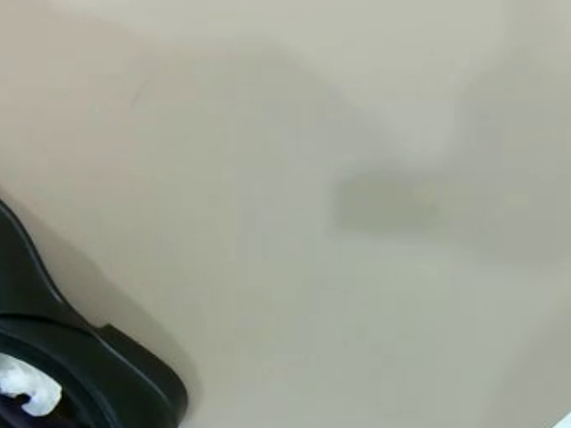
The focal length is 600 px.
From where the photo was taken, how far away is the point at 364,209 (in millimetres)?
336

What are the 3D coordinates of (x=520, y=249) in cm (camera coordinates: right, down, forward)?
(13.1, 1.8, 32.2)

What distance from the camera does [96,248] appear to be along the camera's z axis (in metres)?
0.372

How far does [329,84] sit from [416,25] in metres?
0.057

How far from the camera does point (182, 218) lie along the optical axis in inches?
14.07

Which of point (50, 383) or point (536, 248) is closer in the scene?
point (536, 248)

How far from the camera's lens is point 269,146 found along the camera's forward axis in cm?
34.1

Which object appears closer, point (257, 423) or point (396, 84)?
point (396, 84)

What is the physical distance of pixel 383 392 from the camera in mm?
350

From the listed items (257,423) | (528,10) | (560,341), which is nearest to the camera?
(528,10)

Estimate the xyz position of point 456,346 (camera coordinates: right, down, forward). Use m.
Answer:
(0.099, 0.076, 0.337)

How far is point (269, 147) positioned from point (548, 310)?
185mm

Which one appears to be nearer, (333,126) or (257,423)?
(333,126)

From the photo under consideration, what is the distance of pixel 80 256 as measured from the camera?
1.231 feet

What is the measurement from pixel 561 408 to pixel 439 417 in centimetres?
7.7

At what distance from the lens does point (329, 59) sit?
0.327 m

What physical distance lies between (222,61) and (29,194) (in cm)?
15.4

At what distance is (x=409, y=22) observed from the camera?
315 mm

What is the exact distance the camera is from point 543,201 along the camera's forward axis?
31.5cm

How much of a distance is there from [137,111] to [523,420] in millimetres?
299

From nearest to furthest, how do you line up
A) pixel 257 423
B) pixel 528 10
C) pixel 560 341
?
pixel 528 10, pixel 560 341, pixel 257 423

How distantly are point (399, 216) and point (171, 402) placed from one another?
0.567ft

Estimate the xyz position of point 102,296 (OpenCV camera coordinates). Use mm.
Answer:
(-118, 50, 377)
